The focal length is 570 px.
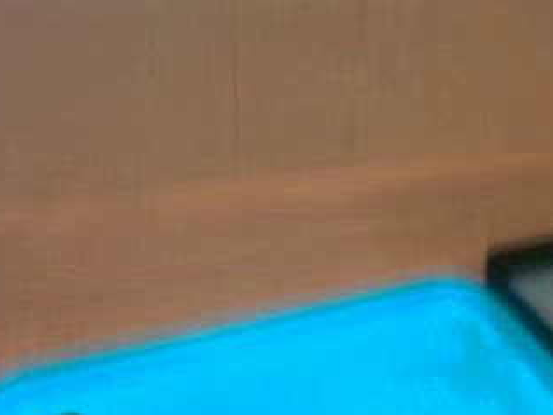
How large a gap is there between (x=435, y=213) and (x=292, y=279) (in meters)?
0.183

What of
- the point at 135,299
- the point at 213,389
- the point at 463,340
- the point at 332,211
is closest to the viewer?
the point at 213,389

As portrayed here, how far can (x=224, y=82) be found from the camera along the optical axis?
2.122ft

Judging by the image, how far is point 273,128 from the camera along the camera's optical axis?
691mm

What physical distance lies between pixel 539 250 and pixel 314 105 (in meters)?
0.319

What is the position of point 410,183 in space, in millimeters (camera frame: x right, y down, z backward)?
(151, -27, -627)

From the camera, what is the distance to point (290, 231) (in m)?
0.550

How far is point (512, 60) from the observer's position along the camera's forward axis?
2.402 ft

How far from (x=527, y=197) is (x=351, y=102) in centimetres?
24.2

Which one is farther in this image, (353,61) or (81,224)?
(353,61)

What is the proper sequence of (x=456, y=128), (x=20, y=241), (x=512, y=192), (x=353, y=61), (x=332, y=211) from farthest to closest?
(x=456, y=128)
(x=353, y=61)
(x=512, y=192)
(x=332, y=211)
(x=20, y=241)

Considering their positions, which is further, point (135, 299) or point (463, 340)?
point (135, 299)

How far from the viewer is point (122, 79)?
2.022 ft

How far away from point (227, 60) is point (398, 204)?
0.239 metres

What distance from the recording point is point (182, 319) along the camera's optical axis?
0.452 metres

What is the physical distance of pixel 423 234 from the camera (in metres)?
0.548

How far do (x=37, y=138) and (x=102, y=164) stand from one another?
64 mm

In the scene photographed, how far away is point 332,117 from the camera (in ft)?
2.314

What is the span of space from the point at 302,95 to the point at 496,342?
37.6 centimetres

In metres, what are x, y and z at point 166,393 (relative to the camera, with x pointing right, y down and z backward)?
(-0.073, 0.125, -0.389)

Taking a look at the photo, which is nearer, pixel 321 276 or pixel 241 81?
pixel 321 276

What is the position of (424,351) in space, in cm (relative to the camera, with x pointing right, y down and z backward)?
(11.3, 11.0, -41.8)

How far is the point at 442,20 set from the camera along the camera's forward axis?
2.217ft
